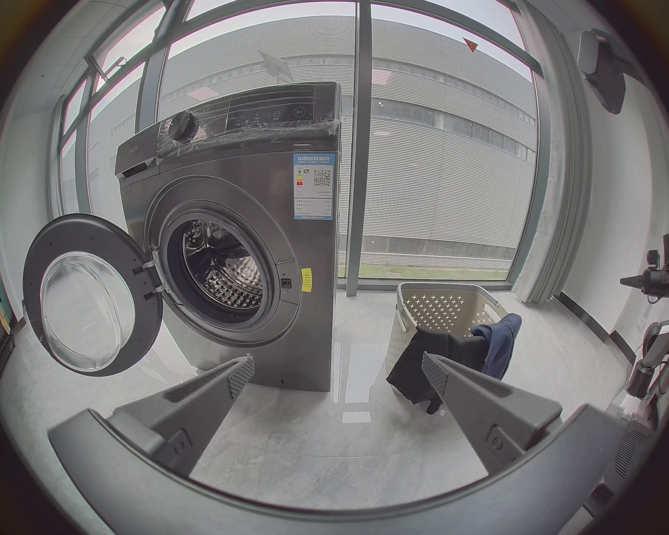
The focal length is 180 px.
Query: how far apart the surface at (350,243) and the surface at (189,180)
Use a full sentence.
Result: The straight-line distance between the surface at (350,243) and the surface at (189,180) is 80.9 cm.
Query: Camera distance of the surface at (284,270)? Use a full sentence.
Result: From where the picture was taken, the surface at (284,270) is about 36.0 cm away.
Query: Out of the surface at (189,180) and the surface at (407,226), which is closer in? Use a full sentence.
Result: In the depth comparison of the surface at (189,180) and the surface at (407,226), the closer one is the surface at (189,180).
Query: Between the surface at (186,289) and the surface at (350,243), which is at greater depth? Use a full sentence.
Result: Comparing how far the surface at (186,289) and the surface at (350,243) are from the camera, the farther is the surface at (350,243).
